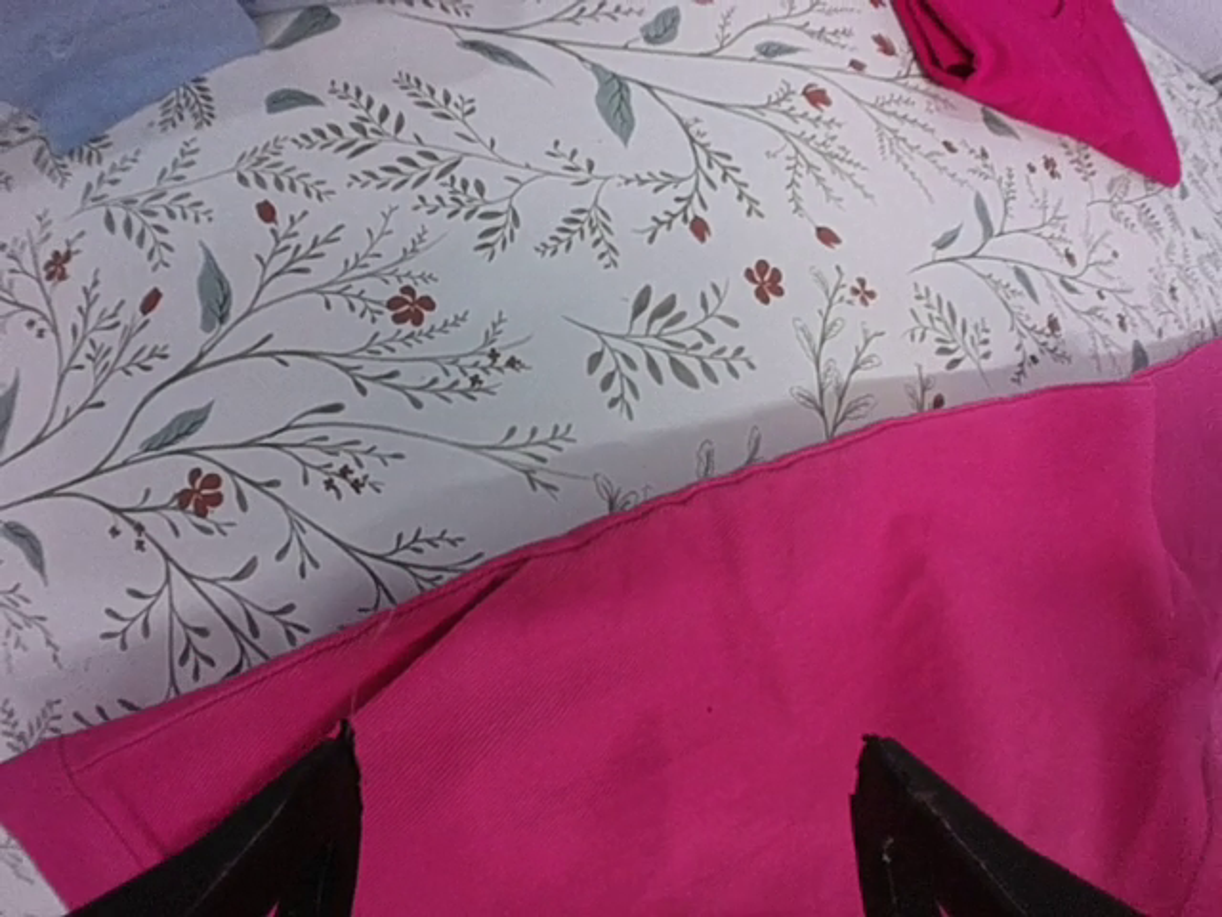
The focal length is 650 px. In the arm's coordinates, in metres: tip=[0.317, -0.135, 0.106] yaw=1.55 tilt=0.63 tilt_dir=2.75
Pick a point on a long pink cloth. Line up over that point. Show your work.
Long pink cloth: pixel (613, 725)
Where the gripper would land: (531, 673)
Error right in the picture ~ 0.024 m
Error up in the picture ~ -0.017 m
Picture right, in the arm's axes = (cos(yaw), sin(yaw)) = (cos(1.55), sin(1.55)) = (0.021, 1.000)
Picture up, in the arm's axes = (-sin(yaw), cos(yaw)) = (-1.000, 0.021)
Move = error right * picture right + error up * picture up = 0.024 * (0.021, 1.000) + (-0.017) * (-1.000, 0.021) = (0.018, 0.024) m
New position = tip + move = (0.317, -0.135) + (0.018, 0.024) = (0.335, -0.111) m
Length of the move = sqrt(0.018**2 + 0.024**2) = 0.030 m
Lined up already (within 0.02 m)? 0.030 >= 0.02, so no
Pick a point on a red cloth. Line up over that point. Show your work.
Red cloth: pixel (1058, 65)
Where the gripper would land: (531, 673)
Error right in the picture ~ 0.293 m
Error up in the picture ~ 0.297 m
Picture right, in the arm's axes = (cos(yaw), sin(yaw)) = (cos(1.55), sin(1.55)) = (0.021, 1.000)
Picture up, in the arm's axes = (-sin(yaw), cos(yaw)) = (-1.000, 0.021)
Move = error right * picture right + error up * picture up = 0.293 * (0.021, 1.000) + 0.297 * (-1.000, 0.021) = (-0.291, 0.299) m
New position = tip + move = (0.317, -0.135) + (-0.291, 0.299) = (0.026, 0.164) m
Length of the move = sqrt((-0.291)**2 + 0.299**2) = 0.417 m
Lined up already (within 0.02 m)? 0.417 >= 0.02, so no
